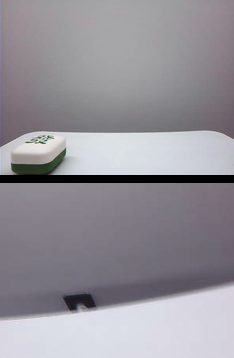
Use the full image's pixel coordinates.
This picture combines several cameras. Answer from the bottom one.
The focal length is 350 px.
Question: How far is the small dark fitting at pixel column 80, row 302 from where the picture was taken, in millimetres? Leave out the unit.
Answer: 1034

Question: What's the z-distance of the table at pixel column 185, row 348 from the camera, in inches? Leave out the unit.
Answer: 18.5

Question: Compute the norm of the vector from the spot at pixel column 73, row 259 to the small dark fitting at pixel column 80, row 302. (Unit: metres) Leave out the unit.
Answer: 0.166

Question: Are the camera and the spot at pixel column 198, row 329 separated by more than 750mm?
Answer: no

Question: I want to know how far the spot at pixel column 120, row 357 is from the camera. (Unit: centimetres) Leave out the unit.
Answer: 48.9

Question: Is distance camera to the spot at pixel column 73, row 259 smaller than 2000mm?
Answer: yes

